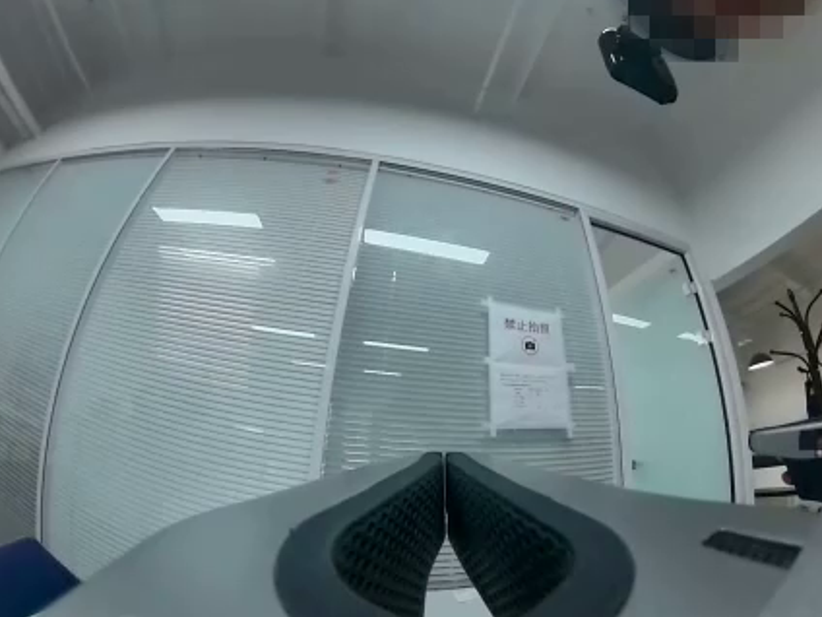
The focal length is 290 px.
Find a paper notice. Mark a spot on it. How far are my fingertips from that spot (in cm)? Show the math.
Where the fingertips would meet: at (465, 447), depth ≈ 11.0 cm
Paper notice: at (528, 375), depth ≈ 100.6 cm
Forward = object depth - fingertip depth = 100.6 - 11.0 = 89.6 cm
Right of the fingertips ≈ 28.6 cm
Down from the fingertips ≈ 17.0 cm
Total distance = sqrt(forward^2 + right^2 + down^2) = sqrt(89.6^2 + 28.6^2 + 17.0^2) = 95.6 cm
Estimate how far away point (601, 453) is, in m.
0.971
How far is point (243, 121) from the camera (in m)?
1.182
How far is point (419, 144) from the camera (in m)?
1.363
